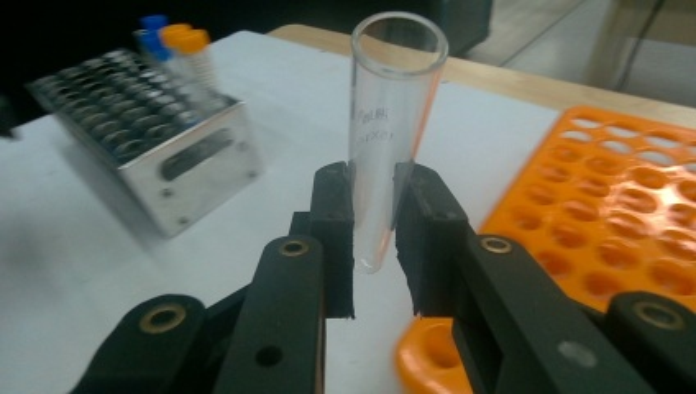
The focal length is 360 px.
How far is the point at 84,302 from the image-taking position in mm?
251

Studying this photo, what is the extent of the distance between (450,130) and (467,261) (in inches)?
11.56

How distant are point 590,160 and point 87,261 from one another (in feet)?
1.21

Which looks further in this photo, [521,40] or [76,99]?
[521,40]

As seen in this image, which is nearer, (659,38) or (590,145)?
(590,145)

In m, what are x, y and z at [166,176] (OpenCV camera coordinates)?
(-0.133, -0.015, 0.261)

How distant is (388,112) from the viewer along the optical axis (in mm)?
68

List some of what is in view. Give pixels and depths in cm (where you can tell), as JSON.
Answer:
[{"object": "orange rack", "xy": [624, 222], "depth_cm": 18.9}, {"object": "glass tube", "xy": [386, 140]}]

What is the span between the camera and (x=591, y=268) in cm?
17.1

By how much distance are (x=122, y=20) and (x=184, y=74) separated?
22.59 inches

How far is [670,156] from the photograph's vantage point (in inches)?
8.66

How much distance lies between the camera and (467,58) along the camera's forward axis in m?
1.95

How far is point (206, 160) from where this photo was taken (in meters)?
0.28

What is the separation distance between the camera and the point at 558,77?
1697mm

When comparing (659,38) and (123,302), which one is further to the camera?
(659,38)

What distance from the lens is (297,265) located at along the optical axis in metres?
0.07

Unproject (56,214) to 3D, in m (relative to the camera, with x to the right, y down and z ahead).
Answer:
(-0.266, 0.016, 0.324)

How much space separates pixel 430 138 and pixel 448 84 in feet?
0.36
